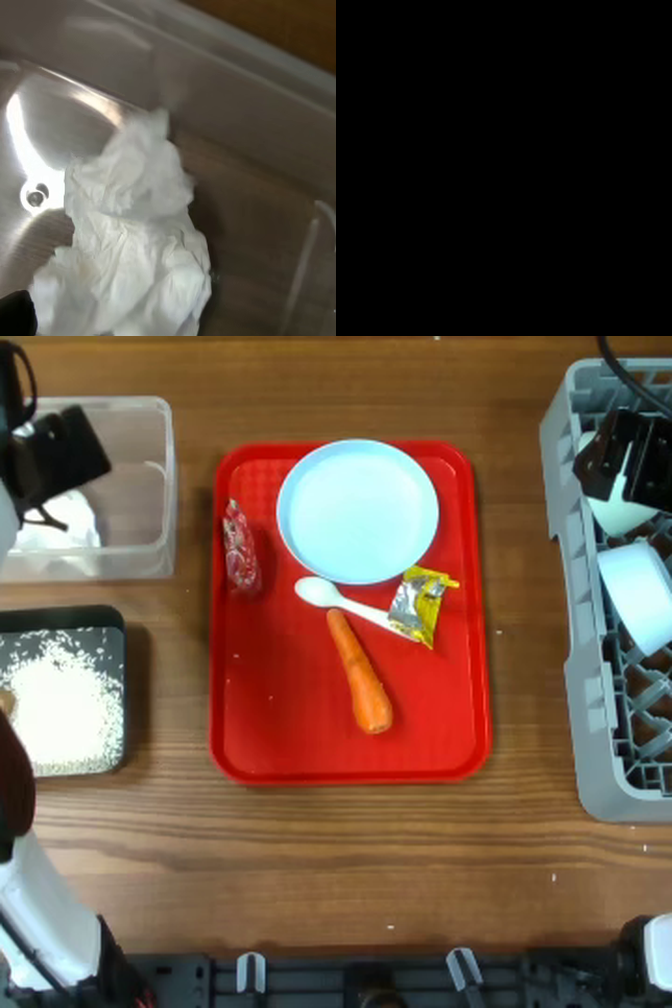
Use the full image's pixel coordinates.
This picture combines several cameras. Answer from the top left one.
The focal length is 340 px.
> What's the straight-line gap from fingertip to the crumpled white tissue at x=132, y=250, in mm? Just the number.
87
